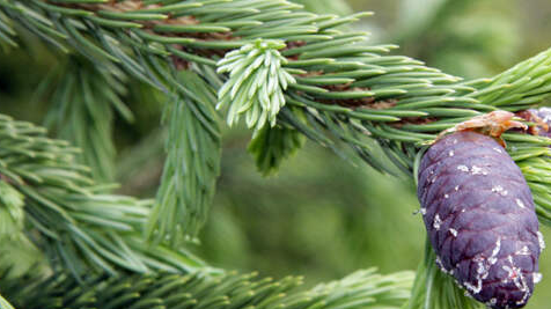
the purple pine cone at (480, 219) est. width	2.4 cm.
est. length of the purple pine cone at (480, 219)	4.0 cm.
